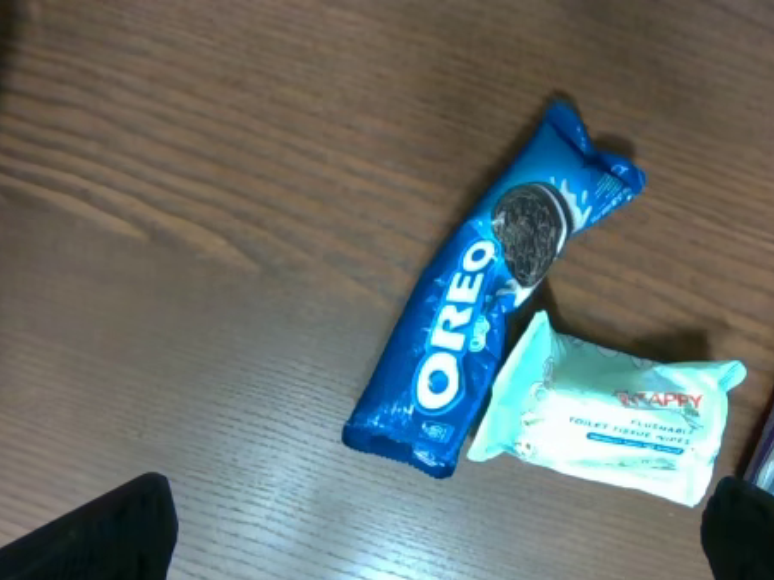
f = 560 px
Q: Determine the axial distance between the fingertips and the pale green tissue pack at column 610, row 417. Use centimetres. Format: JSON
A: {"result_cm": 14.2}
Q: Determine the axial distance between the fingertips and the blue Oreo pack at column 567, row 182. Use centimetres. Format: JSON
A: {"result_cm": 19.1}
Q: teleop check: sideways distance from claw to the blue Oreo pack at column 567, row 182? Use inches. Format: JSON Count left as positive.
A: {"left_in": -2.4}
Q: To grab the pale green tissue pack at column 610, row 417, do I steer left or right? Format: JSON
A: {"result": "right"}
